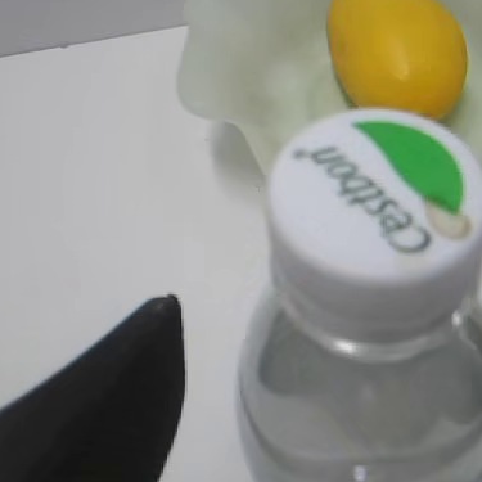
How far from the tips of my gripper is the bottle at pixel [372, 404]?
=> roughly 11 millimetres
